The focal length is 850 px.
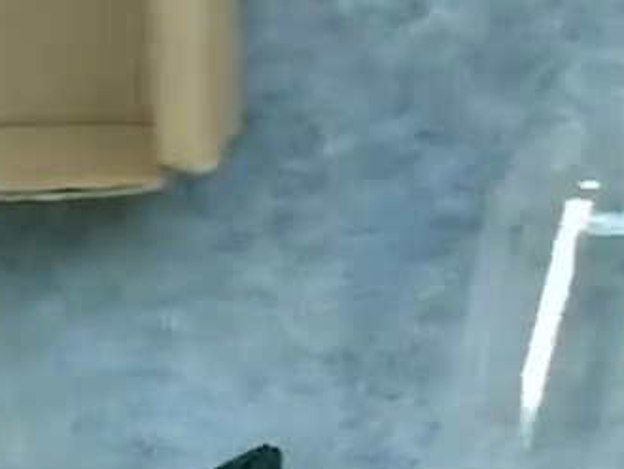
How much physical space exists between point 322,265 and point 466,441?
0.045 meters

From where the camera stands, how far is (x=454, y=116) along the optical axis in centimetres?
14.4

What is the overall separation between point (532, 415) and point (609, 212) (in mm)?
41

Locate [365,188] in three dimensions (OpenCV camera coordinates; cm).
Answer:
(0.9, -0.8, 14.8)

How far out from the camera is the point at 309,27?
14.3 cm

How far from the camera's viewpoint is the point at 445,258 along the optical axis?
0.150 m

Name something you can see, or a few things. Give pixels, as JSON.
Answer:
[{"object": "clear bottle", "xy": [566, 411]}]

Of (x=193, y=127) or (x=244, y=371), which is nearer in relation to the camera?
(x=193, y=127)

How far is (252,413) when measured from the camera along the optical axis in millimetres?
161

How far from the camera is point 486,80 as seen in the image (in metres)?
0.142

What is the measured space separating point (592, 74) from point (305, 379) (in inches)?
2.89

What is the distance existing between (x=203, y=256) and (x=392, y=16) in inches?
2.06

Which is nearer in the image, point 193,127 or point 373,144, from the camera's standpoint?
point 193,127

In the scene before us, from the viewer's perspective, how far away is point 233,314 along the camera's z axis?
0.156m

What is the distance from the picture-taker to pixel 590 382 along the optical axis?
0.507 feet

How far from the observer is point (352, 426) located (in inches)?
6.32

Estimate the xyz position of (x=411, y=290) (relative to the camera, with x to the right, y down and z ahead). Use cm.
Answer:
(1.8, 1.0, 15.2)
